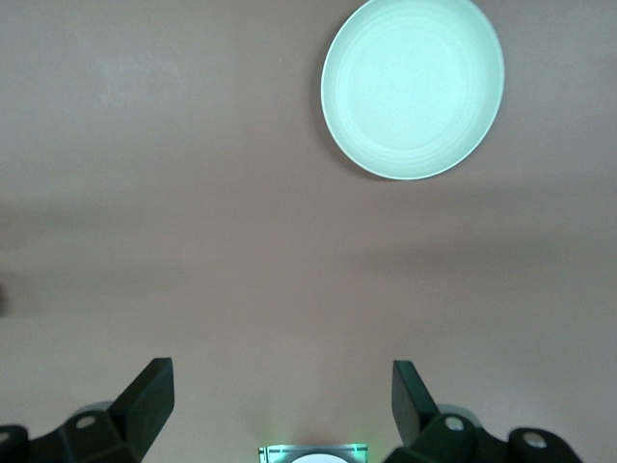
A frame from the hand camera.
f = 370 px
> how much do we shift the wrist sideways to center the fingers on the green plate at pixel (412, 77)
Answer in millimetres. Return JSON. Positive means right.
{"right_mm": 144}
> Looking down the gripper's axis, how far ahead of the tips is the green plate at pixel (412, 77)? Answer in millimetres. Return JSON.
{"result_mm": 340}
